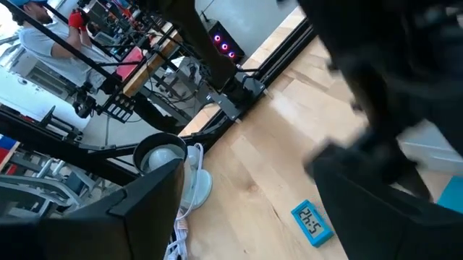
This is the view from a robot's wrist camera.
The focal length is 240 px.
Your fingertips get to the blue charger block near <451, 201> if you move the hand 24.4 cm to the right, 11.8 cm down and 12.8 cm forward.
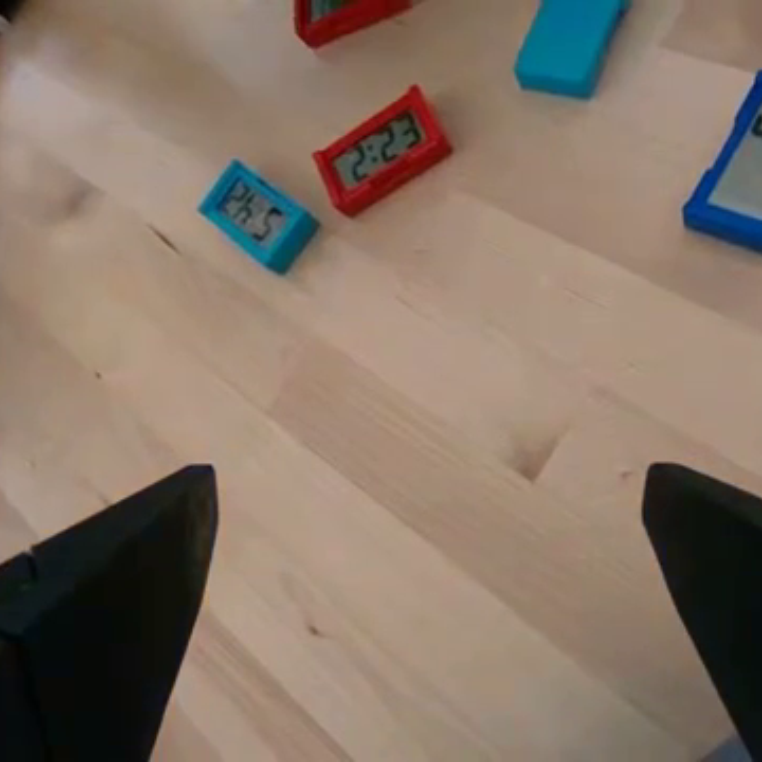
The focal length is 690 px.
Your fingertips get to the light-blue plug block near <564, 49> if you move the hand 7.1 cm to the right, 8.4 cm up and 23.4 cm forward.
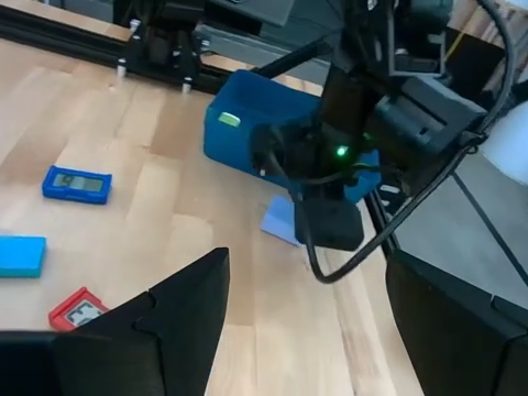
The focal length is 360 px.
Your fingertips get to the red clock near <80, 308> if you move the hand 17.0 cm to the left, 12.7 cm down and 14.7 cm forward.
